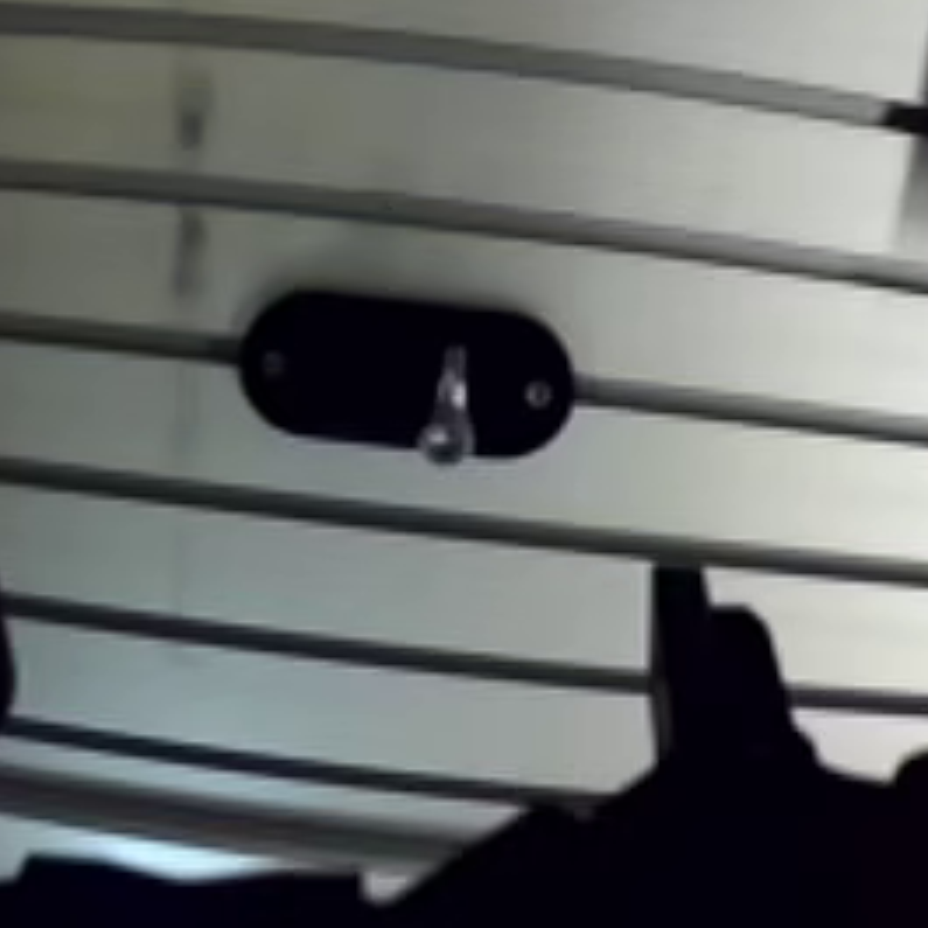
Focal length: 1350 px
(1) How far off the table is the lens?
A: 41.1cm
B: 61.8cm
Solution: A
